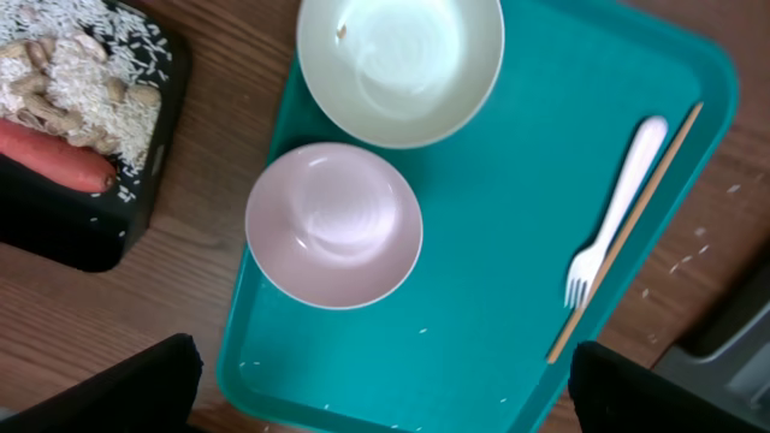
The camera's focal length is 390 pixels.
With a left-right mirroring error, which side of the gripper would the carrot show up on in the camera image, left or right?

right

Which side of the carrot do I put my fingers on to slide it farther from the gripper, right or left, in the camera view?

right

